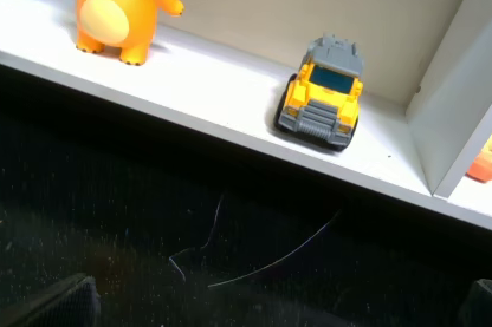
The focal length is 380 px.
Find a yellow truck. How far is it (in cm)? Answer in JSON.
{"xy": [317, 110], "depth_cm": 28.3}
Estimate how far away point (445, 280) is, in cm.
36.5
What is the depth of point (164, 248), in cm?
30.6
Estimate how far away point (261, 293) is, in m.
0.294
